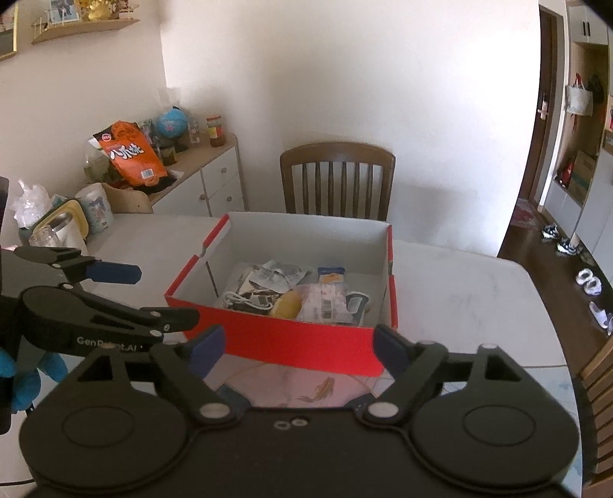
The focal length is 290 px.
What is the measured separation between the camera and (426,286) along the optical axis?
463 millimetres

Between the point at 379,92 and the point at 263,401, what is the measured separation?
1056 millimetres

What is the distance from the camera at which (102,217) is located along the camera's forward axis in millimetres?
670

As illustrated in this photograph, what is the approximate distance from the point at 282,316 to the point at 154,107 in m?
1.198

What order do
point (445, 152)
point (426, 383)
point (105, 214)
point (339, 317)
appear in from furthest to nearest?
1. point (445, 152)
2. point (105, 214)
3. point (339, 317)
4. point (426, 383)

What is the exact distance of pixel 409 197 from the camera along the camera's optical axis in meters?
1.149

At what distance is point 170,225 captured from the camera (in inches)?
26.34

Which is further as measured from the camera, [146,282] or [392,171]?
[392,171]

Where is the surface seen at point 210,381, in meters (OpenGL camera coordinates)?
(-0.122, -0.163, -0.344)

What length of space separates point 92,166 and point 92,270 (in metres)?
0.796

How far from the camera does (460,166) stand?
3.258 feet

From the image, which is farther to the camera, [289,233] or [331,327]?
[289,233]

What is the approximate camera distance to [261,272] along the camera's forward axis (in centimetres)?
45.2

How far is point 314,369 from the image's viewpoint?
0.356 metres

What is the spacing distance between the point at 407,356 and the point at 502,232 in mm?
1378

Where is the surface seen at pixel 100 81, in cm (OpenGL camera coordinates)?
(-73.7, 65.5, -69.1)

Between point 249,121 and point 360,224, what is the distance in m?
0.920

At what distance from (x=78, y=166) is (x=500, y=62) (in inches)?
61.41

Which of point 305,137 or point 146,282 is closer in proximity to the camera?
point 146,282

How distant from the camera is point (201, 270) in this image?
15.95 inches

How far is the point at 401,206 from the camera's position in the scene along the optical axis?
1.187 metres

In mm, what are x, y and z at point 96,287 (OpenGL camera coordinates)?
(-439, -60, -495)

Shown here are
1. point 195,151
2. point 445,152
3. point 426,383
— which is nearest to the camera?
point 426,383
